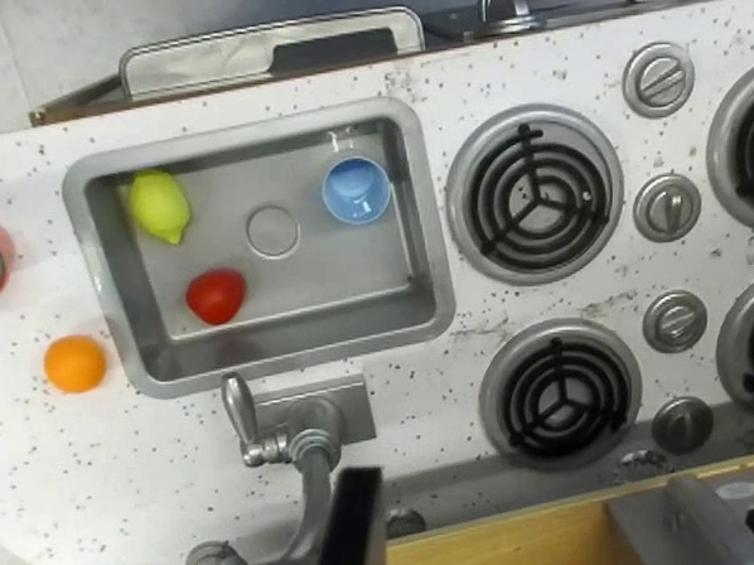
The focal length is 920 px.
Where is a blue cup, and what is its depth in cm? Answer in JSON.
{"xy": [356, 188], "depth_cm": 67.1}
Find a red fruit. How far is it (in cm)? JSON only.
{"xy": [216, 298], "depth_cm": 71.1}
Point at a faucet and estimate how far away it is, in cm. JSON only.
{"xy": [312, 423], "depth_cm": 67.4}
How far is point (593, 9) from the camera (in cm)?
70.6
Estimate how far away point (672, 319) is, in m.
0.73
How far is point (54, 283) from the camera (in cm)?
65.6
